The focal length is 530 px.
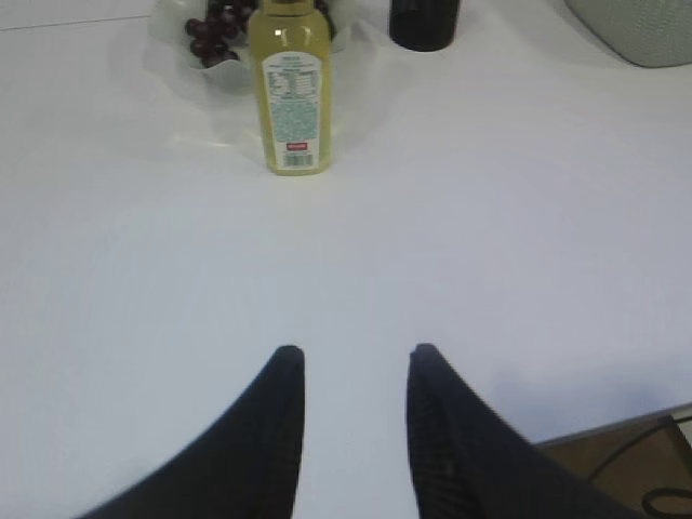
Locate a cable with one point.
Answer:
[648, 501]

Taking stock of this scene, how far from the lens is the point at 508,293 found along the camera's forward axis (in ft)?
1.382

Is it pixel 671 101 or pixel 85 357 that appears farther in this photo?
pixel 671 101

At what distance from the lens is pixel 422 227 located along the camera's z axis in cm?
45.9

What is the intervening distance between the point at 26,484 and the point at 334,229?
0.899 ft

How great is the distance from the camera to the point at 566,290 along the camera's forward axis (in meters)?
0.425

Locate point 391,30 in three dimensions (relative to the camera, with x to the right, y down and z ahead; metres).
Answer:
(0.054, -0.250, 0.637)

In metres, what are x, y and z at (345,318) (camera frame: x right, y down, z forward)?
(-0.001, 0.059, 0.401)

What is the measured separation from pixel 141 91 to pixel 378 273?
1.082 ft

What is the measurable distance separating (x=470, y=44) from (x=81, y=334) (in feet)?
1.704

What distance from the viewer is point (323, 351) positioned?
383 mm

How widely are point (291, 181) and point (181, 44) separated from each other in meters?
0.189

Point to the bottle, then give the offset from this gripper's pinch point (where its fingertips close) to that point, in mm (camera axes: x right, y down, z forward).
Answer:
(290, 88), offset (-46, -151, 295)

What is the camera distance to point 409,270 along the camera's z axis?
0.430m

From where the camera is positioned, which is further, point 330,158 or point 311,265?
point 330,158

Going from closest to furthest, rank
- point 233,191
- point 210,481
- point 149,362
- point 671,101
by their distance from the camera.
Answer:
point 210,481, point 149,362, point 233,191, point 671,101

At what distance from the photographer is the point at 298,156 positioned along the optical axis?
1.548 ft

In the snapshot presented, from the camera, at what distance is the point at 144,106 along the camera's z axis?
54.5 cm

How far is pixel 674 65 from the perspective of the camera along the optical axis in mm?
622
